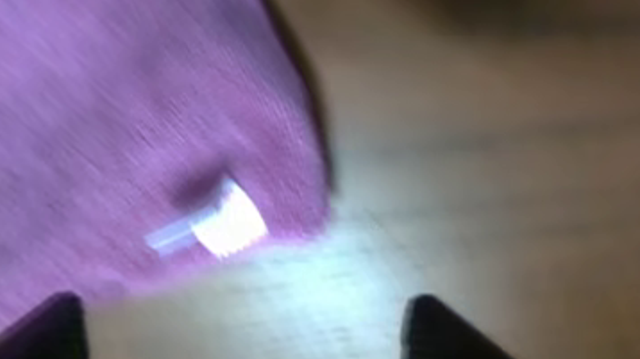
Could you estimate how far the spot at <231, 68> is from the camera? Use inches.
Maybe 6.0 inches.

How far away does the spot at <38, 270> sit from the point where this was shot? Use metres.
The depth is 0.183 metres.

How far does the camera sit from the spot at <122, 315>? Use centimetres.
Roughly 18.6 centimetres from the viewpoint.

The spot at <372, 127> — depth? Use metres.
The camera is 0.154 metres from the spot at <372, 127>.

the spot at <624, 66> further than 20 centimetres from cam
no

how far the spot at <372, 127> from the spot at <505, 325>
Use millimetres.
Approximately 67 millimetres.

